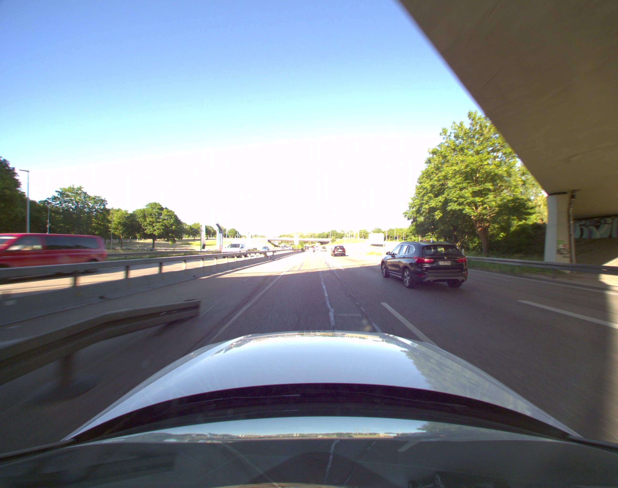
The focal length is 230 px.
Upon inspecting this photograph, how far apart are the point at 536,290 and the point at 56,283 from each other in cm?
1651

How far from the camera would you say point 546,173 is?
10.8 meters

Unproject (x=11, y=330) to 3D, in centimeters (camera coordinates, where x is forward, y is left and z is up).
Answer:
(373, 487, -140)

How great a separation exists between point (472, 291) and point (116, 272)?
51.2 feet

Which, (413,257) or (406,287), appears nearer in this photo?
(413,257)

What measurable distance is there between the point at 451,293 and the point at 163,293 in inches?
335

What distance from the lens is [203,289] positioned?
7676 mm

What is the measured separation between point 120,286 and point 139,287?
630 millimetres

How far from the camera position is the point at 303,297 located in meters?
6.74

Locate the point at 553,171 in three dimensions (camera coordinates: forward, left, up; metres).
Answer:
(10.49, -10.90, 3.18)

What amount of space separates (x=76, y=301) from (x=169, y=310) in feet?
10.0

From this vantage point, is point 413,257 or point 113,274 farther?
point 113,274

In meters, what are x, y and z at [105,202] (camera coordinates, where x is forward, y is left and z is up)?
(57.46, 51.74, 9.88)

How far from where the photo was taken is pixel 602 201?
16.7 metres

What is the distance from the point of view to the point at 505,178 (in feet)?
60.4

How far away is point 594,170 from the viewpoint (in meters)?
10.3

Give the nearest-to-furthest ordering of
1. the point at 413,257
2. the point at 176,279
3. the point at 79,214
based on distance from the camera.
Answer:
the point at 413,257 → the point at 176,279 → the point at 79,214

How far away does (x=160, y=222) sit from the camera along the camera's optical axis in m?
64.4

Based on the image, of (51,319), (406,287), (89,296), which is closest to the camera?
(51,319)

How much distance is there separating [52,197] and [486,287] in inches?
3045

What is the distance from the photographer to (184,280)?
8.84 m

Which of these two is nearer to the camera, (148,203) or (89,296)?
(89,296)

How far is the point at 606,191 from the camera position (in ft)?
45.1
